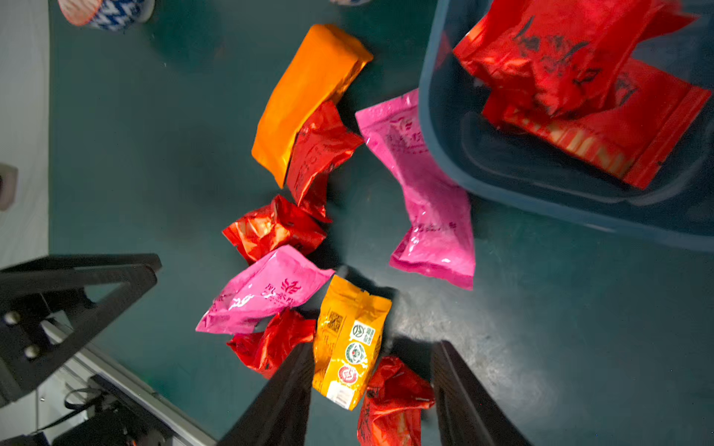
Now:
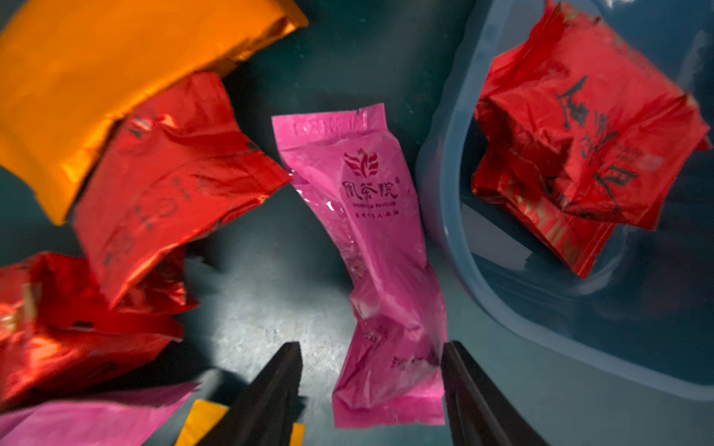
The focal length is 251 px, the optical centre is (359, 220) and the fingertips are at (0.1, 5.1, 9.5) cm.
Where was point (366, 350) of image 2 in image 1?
[408, 232]
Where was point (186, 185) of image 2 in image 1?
[319, 149]
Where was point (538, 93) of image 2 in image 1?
[500, 42]
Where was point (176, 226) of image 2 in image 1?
[316, 166]
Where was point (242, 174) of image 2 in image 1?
[341, 142]
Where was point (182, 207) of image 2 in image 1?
[318, 159]
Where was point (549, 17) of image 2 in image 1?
out of view
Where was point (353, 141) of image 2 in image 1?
[400, 114]
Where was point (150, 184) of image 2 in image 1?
[307, 152]
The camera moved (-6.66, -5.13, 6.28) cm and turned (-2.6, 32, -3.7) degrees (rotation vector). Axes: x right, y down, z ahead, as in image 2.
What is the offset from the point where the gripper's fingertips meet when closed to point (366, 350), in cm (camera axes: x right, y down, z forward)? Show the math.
In image 1: (408, 232)
Lens distortion: small
Corrected for the turn = (408, 232) rotated by (2.6, -32, 3.7) degrees = (262, 219)
Disparity in y = 219 − 350 = -131 px
Pixels from centre = 219 − 220 = -1 px
Depth = (focal length × move down − pixels from centre × move ahead) ÷ disparity = (251 × (-5.13) − (-1) × 6.28) ÷ (-131) = (-1287.63 − (-6.28)) ÷ (-131) = -1281.35 ÷ (-131) = 9.8 cm
Right of the camera ≈ 0.3 cm
Down from the camera ≈ 4.7 cm
Offset = (right, down, depth) − fingertips = (0.3, 4.7, 9.8) − (0.1, 5.1, 9.5) = (0.2, -0.4, 0.3) cm
If I closed now, would that point be between the fingertips? yes
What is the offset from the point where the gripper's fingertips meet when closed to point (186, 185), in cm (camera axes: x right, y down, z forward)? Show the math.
In image 1: (319, 149)
Lens distortion: small, but non-square pixels can throw off triangulation
Depth by eye ≈ 8.5 cm
Right of the camera = (x − centre x) × depth ÷ focal length = (186 − 359) × 8.5 ÷ 251 = -5.9 cm
Down from the camera = (y − centre y) × depth ÷ focal length = (185 − 220) × 8.5 ÷ 251 = -1.2 cm
Offset = (right, down, depth) − fingertips = (-5.9, -1.2, 8.5) − (0.1, 5.1, 9.5) = (-6.0, -6.3, -1.0) cm
If I closed now, would that point be between the fingertips? no
